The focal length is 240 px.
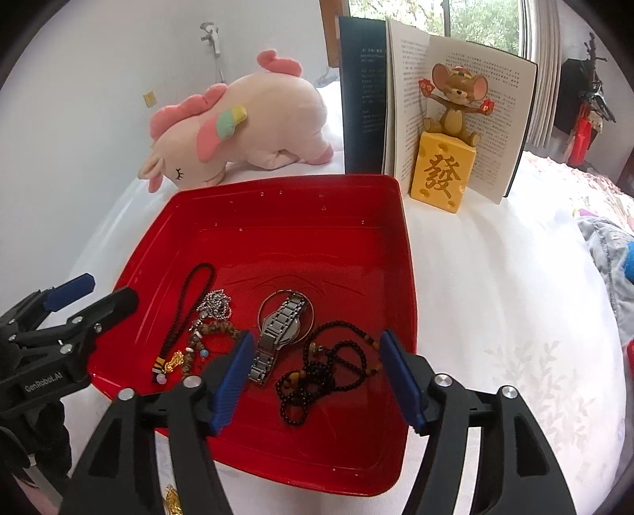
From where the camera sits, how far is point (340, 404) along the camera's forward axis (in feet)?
0.518

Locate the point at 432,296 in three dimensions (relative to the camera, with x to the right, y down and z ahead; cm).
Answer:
(10.2, 2.3, 19.7)

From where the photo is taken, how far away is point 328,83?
0.916 feet

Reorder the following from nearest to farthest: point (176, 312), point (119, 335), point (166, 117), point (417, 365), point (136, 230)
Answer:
1. point (417, 365)
2. point (119, 335)
3. point (176, 312)
4. point (166, 117)
5. point (136, 230)

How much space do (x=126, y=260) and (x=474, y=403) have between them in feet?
1.398

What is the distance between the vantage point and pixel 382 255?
0.746 ft

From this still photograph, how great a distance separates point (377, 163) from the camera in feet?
0.829

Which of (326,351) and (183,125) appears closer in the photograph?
(326,351)

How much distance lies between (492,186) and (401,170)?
0.147 metres

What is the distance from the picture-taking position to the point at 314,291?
0.219m

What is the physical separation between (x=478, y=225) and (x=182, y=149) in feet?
1.298

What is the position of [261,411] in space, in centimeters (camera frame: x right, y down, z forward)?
(-4.2, 10.9, 16.1)

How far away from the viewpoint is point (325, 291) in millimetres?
217

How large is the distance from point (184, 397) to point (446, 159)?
0.291 meters

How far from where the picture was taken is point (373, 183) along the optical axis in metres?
0.204

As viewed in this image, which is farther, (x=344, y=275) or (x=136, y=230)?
(x=136, y=230)

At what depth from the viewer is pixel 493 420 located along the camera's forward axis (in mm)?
55

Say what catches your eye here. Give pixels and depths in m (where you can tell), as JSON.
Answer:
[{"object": "red tray", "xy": [404, 254]}, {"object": "pink unicorn plush", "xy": [238, 123], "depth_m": 0.264}, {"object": "yellow block", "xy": [443, 171], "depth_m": 0.230}, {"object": "open book", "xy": [507, 79]}, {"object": "thin silver bangle", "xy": [313, 312]}, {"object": "black bead necklace", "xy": [321, 372]}]
